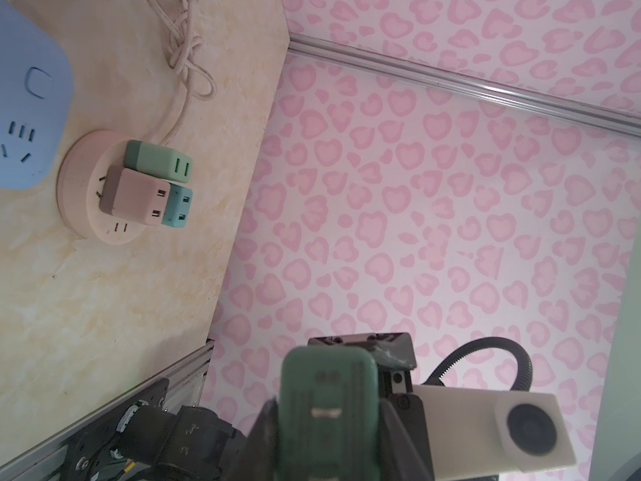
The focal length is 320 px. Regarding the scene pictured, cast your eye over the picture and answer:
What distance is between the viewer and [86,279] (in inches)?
13.05

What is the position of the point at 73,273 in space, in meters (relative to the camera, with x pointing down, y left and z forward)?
(0.030, 0.241, 0.312)

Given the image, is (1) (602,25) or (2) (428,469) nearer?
(2) (428,469)

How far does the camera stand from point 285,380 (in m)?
0.086

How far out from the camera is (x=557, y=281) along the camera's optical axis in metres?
0.763

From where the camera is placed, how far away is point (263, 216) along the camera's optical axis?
807 mm

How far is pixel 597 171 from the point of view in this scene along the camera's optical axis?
0.767 m

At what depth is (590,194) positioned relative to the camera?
766 millimetres

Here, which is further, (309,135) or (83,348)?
(309,135)

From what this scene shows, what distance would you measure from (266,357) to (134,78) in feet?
2.059

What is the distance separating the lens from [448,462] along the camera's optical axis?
18.6 cm

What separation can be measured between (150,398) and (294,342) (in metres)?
0.346

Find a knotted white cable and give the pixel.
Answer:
(182, 39)

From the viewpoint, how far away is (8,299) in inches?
10.08

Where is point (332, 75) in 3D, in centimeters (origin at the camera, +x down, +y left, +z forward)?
(-40.1, -3.1, 81.9)

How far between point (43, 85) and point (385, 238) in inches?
26.77

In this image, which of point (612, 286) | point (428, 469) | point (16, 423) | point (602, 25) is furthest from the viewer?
point (612, 286)

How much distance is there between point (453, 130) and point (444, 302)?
40.2cm
